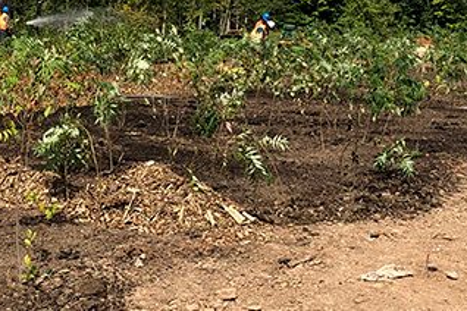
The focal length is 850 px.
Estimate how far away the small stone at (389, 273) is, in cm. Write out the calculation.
Edges: (359, 279), (411, 270)
Real size ≈ 29.2 cm
Size in pixels = √((411 − 359)² + (279 − 270)²) = 53 px
Depth = focal length × real size ÷ size in pixels = 850 × 29.2 ÷ 53 = 468.3 cm
